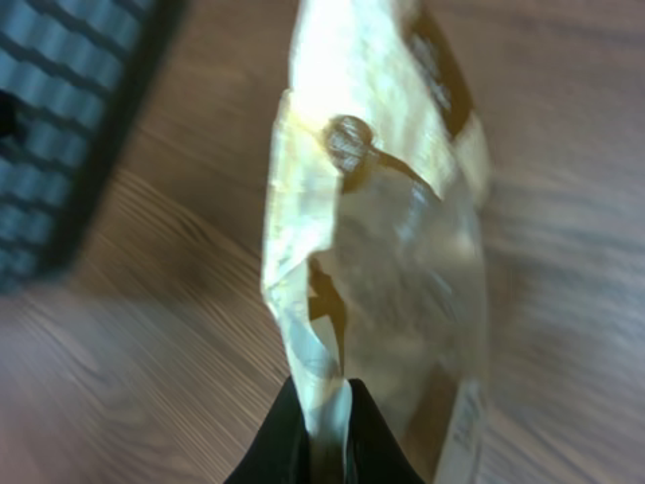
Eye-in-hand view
nearer to lens (point 608,257 / point 456,38) ... point 608,257
estimated depth of point 641,444 ... 19.6 centimeters
distance from camera to point 92,215 ... 42.3 centimeters
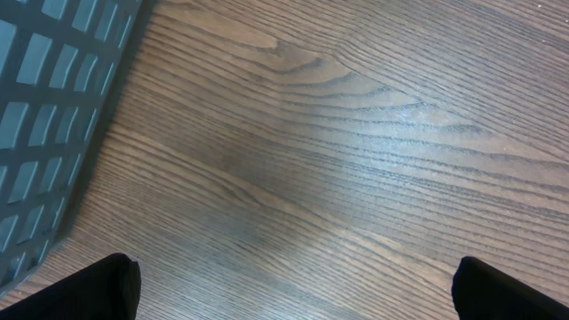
estimated depth of point 497,9 ... 26.0 centimeters
distance from camera to point 159,141 ... 28.5 centimeters
